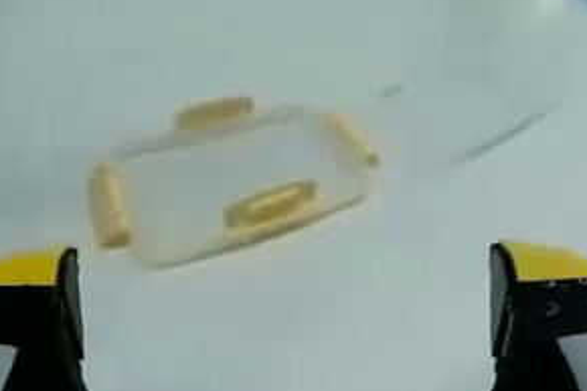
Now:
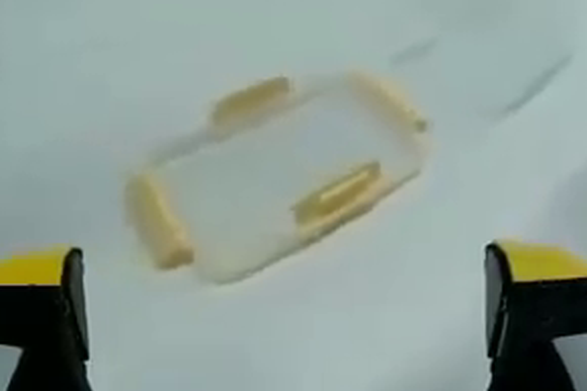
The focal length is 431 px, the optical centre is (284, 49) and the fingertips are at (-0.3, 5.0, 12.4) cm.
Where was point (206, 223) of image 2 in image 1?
[150, 214]
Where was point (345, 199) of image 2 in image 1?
[277, 211]
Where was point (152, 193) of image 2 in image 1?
[110, 182]
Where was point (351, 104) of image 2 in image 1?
[307, 132]
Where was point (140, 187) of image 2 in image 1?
[102, 176]
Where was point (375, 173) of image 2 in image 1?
[309, 191]
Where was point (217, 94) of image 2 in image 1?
[187, 102]
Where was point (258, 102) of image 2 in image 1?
[221, 117]
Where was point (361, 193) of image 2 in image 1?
[295, 208]
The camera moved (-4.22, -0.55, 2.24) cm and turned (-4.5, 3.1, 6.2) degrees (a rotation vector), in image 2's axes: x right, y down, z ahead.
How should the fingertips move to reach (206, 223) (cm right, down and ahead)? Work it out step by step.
Same point in image 1: (150, 214)
Lens distortion: too large to triangulate
Estimated depth ≈ 23.8 cm
Right of the camera ≈ -4.6 cm
Down from the camera ≈ 10.3 cm
Offset = (right, down, depth) - fingertips = (-4.6, 10.3, 23.8) - (-0.3, 5.0, 12.4) = (-4.3, 5.3, 11.4) cm
Between the fingers? no
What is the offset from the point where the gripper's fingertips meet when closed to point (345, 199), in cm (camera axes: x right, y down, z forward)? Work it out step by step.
Same point in image 1: (277, 211)
Lens distortion: small
Without the rotation = (277, 211) rotated by (4.5, -3.1, -6.2) degrees = (269, 175)
Parallax in x = 269 - 345 = -76 px
Pixels from centre = 269 - 284 = -15 px
Depth = (focal length * move right - pixels from centre * move ahead) / parallax = (431 * (-4.22) - (-15) * 2.24) / (-76) = (-1818.82 - (-33.6)) / (-76) = -1785.22 / (-76) = 23.5 cm
Right of the camera ≈ 3.5 cm
Down from the camera ≈ 8.7 cm
Offset = (right, down, depth) - fingertips = (3.5, 8.7, 23.5) - (-0.3, 5.0, 12.4) = (3.8, 3.7, 11.1) cm
Between the fingers? no
